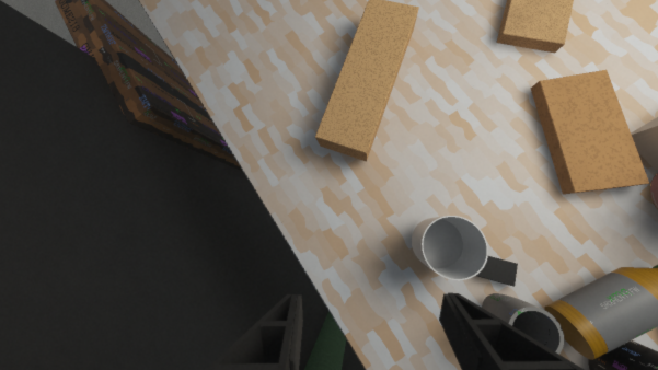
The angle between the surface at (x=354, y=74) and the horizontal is 0 degrees.
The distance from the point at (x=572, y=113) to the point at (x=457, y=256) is 23.7 centimetres.
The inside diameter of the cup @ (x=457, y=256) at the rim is 6.5 centimetres.
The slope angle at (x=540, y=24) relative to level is 0 degrees.
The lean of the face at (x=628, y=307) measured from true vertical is 71 degrees.
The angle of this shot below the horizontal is 79 degrees.
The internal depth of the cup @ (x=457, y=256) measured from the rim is 7.0 centimetres.
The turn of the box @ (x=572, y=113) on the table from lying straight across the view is 83 degrees.
